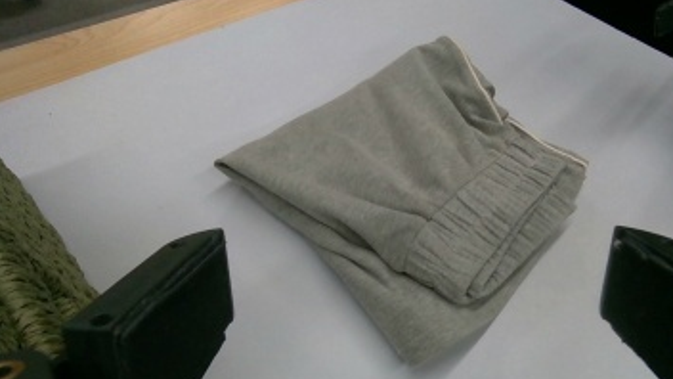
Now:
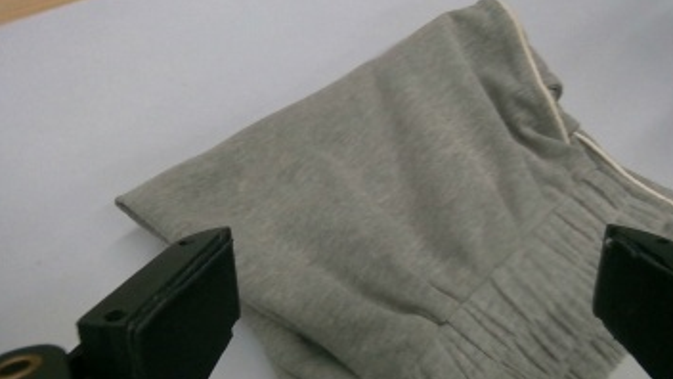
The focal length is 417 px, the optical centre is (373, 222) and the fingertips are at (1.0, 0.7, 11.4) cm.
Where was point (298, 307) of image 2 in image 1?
[342, 209]
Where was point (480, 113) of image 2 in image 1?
[443, 107]
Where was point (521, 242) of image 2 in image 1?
[473, 176]
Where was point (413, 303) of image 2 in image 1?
[410, 209]
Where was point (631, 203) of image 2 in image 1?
[543, 156]
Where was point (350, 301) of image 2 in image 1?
[372, 206]
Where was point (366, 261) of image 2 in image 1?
[378, 189]
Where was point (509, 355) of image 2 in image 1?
[469, 235]
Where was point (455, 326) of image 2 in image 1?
[437, 220]
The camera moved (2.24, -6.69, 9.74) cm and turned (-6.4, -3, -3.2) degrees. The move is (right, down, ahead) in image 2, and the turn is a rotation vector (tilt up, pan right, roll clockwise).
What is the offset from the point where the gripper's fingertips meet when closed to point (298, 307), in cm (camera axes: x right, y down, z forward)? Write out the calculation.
In image 1: (342, 209)
Lens distortion: small
With the camera's turn undone = (342, 209) rotated by (6.4, 3, 3.2) degrees = (366, 161)
Disparity in y = 161 - 307 = -146 px
Pixels from centre = 161 - 222 = -61 px
Depth = (focal length × move down - pixels from centre × move ahead) / disparity = (417 × (-6.69) - (-61) × 9.74) / (-146) = (-2789.73 - (-594.14)) / (-146) = -2195.59 / (-146) = 15.0 cm
Right of the camera = (x - centre x) × depth / focal length = (298 - 373) × 15.0 / 417 = -2.7 cm
Down from the camera = (y - centre y) × depth / focal length = (307 - 222) × 15.0 / 417 = 3.1 cm
Offset = (right, down, depth) - fingertips = (-2.7, 3.1, 15.0) - (1.0, 0.7, 11.4) = (-3.7, 2.4, 3.6) cm
Between the fingers? no
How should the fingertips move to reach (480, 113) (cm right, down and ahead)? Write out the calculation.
In image 1: (443, 107)
Lens distortion: small
With the camera's turn undone = (443, 107) rotated by (6.4, 3, 3.2) degrees = (477, 58)
Disparity in y = 58 - 113 = -55 px
Pixels from centre = 58 - 222 = -164 px
Depth = (focal length × move down - pixels from centre × move ahead) / disparity = (417 × (-6.69) - (-164) × 9.74) / (-55) = (-2789.73 - (-1597.36)) / (-55) = -1192.37 / (-55) = 21.7 cm
Right of the camera = (x - centre x) × depth / focal length = (480 - 373) × 21.7 / 417 = 5.6 cm
Down from the camera = (y - centre y) × depth / focal length = (113 - 222) × 21.7 / 417 = -5.7 cm
Offset = (right, down, depth) - fingertips = (5.6, -5.7, 21.7) - (1.0, 0.7, 11.4) = (4.6, -6.4, 10.3) cm
Between the fingers? no
